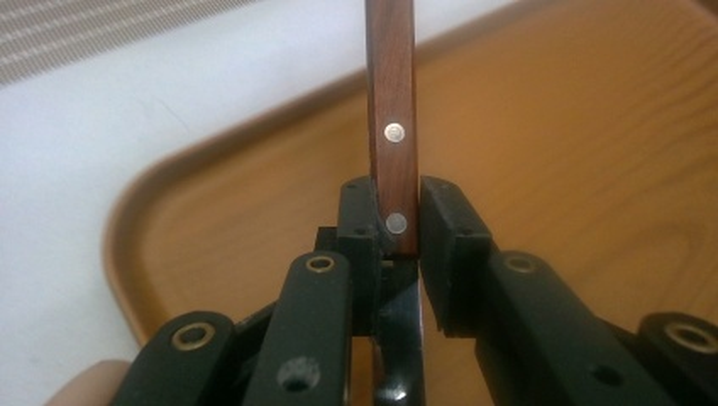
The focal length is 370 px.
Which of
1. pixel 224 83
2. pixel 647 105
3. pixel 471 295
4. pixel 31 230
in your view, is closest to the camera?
pixel 471 295

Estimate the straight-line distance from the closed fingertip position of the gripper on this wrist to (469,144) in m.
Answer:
0.086

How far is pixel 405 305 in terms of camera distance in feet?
0.313

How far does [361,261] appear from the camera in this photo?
0.079m

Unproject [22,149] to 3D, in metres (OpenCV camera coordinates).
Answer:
(-0.131, -0.021, 0.142)

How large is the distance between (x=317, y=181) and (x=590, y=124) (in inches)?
5.99

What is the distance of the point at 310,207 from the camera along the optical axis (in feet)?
0.489

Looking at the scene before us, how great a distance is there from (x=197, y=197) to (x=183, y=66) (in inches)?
2.81

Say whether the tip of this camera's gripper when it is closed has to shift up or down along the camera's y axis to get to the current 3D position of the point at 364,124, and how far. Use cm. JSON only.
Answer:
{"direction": "up", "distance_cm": 3.8}

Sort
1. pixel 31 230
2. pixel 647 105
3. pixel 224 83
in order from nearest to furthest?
pixel 31 230 < pixel 224 83 < pixel 647 105

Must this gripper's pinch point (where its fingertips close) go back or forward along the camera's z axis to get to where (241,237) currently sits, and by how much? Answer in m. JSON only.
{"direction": "forward", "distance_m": 0.028}

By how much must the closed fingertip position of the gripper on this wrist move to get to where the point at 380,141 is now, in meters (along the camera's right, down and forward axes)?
(-0.004, -0.019, -0.010)

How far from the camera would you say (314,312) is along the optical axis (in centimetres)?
6.1

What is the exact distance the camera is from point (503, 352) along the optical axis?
66 mm

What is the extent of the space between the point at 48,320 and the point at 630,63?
31.3 centimetres

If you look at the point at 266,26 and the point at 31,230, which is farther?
the point at 266,26

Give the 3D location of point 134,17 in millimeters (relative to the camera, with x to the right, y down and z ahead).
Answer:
(-110, -91, 178)

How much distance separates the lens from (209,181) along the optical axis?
14.4 cm

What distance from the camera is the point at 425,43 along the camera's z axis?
190 millimetres

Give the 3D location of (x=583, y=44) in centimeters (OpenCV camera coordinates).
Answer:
(13.7, -9.7, 22.3)

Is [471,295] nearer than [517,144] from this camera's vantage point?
Yes

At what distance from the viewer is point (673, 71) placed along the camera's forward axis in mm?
223

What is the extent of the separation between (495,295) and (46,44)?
21.0 centimetres

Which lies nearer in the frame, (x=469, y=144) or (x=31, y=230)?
(x=31, y=230)

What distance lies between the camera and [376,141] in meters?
0.102

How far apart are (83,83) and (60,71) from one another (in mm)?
12

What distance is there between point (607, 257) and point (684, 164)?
0.267 ft
